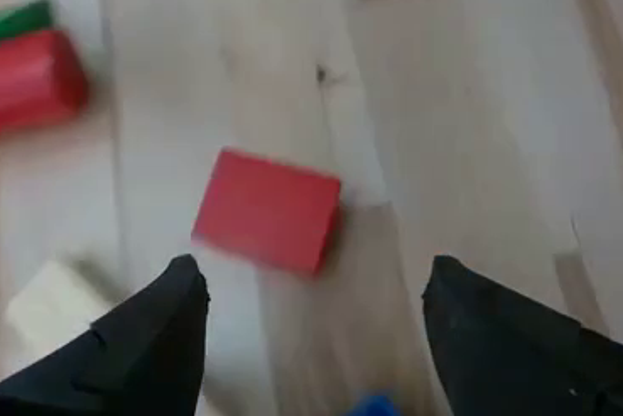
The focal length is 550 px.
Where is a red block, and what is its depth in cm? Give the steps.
Position in the image: (267, 213)
Opposite edges: (205, 193), (332, 229)
Span in pixels = sqrt((332 - 205)**2 + (229 - 193)**2) = 132 px
True span ~ 3.9 cm
Depth = focal length * true span / span in pixels = 550 * 3.9 / 132 = 16.2 cm
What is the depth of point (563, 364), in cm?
6.4
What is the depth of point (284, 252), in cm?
15.5
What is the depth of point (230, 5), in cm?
20.3
